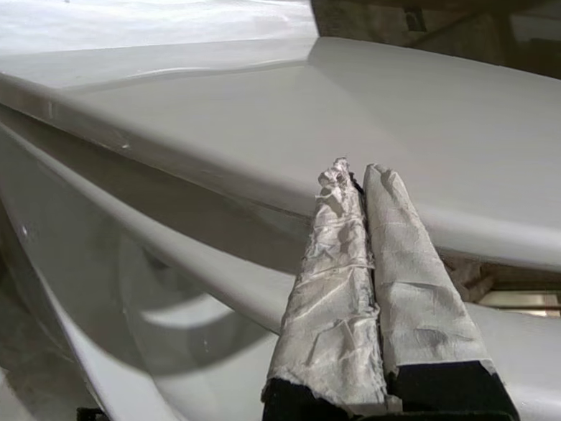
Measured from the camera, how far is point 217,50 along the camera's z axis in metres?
0.506

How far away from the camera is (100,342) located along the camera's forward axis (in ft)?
1.381

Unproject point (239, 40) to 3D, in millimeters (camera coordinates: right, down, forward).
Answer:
(-48, -202, 552)

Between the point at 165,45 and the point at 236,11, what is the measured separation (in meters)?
0.108

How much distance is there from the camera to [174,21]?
499 mm

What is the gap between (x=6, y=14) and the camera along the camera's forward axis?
40.3 centimetres

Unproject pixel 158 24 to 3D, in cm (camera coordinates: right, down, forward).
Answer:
(-12.6, -19.3, 48.7)

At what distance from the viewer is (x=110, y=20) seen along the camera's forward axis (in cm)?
45.7

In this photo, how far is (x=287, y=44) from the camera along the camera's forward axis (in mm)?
567

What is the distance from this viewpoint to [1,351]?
28.57 inches

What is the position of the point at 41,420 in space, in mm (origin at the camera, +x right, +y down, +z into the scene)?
(-370, 327, 738)

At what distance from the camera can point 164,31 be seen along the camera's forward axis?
19.38 inches

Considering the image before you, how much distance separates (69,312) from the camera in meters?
0.406
